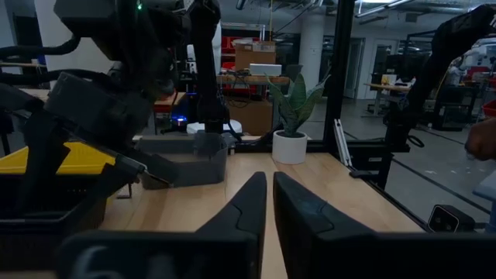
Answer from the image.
Input: Please tell me the depth of the yellow basket at (x=94, y=158) as seen from the camera. Roughly is fine. Tell me briefly.
Output: Roughly 18 inches from the viewpoint.
Input: Sideways adjustment for the black basket at (x=49, y=210)? Roughly is fine. Answer in a sentence.
Output: I'd say 12 inches to the left.
Input: Tell me how much farther the gripper must advance to line up with the black basket at (x=49, y=210). Roughly is fine. Tell me briefly.
Output: Approx. 8 inches.
Input: How much lateral travel brings the tool tip in line with the yellow basket at (x=94, y=158)? Roughly is fine. Answer in a sentence.
Output: That's 11 inches to the left.
Input: Measure how far the black basket at (x=49, y=210) sits above or below the gripper's centerline in the wrist view. Roughly is fine. Answer in a sentence.
Output: Move 6 inches down.
